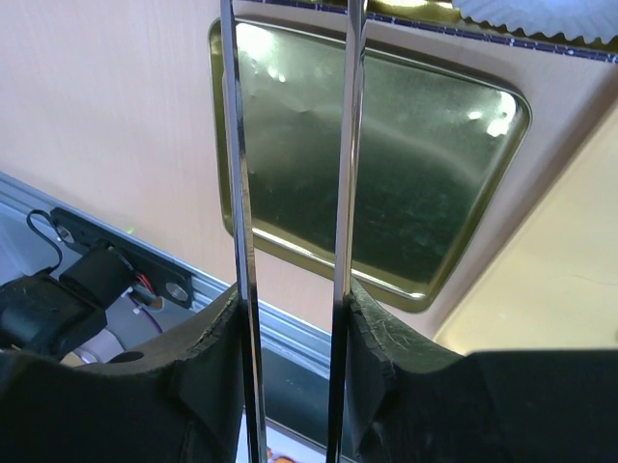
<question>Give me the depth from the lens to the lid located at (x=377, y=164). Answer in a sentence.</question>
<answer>In camera coordinates, the lid located at (x=377, y=164) has a depth of 233 mm.</answer>
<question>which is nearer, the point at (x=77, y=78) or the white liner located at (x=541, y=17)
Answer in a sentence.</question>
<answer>Of the point at (x=77, y=78) and the white liner located at (x=541, y=17), the lower depth value goes to the white liner located at (x=541, y=17).</answer>
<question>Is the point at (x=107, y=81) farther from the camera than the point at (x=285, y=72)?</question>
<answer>yes</answer>
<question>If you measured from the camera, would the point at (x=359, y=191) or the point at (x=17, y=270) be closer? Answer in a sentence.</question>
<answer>From the camera's viewpoint, the closer of the point at (x=359, y=191) and the point at (x=17, y=270) is the point at (x=359, y=191).</answer>
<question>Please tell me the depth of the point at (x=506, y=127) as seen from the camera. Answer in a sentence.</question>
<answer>From the viewpoint of this photo, the point at (x=506, y=127) is 188 mm away.</answer>
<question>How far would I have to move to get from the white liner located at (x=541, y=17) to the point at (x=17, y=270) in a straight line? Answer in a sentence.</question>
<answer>The estimated distance from the point at (x=17, y=270) to the white liner located at (x=541, y=17) is 797 mm.</answer>
